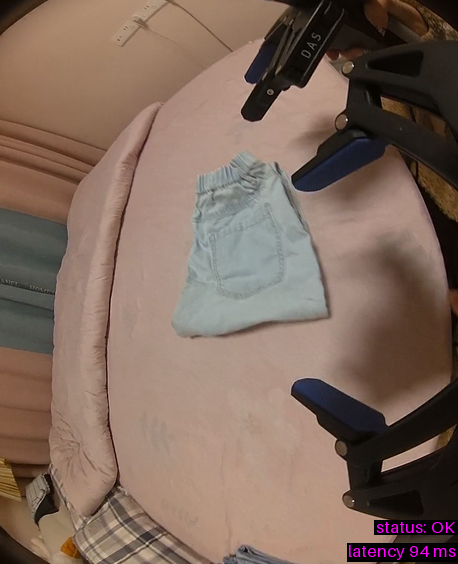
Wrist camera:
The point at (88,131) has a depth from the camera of 108 cm.
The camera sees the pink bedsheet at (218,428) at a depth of 28 cm.
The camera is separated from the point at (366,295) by 19 cm.
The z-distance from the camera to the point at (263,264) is 26 cm.
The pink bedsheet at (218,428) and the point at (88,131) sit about 179 cm from each other.
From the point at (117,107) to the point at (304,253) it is 153 cm.
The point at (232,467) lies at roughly 25 cm from the camera.
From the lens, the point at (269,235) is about 26 cm away.
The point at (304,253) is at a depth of 22 cm.
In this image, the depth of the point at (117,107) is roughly 97 cm.
